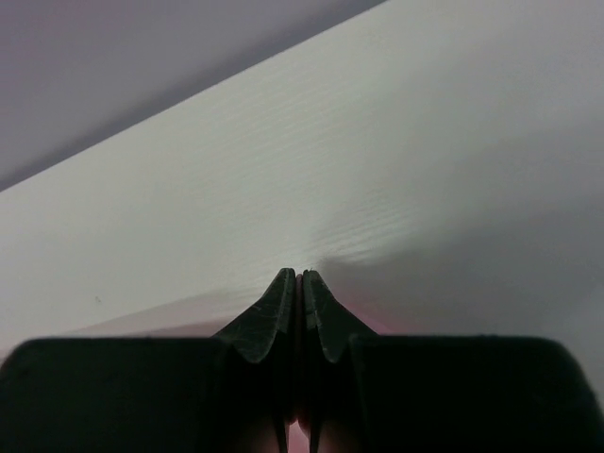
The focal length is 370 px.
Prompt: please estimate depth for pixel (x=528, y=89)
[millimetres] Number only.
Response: 140

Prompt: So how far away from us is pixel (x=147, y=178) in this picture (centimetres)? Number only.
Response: 20.0

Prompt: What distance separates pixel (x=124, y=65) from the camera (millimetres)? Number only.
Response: 172

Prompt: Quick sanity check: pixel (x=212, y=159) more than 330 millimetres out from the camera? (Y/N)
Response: N

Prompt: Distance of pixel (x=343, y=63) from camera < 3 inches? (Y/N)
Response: N

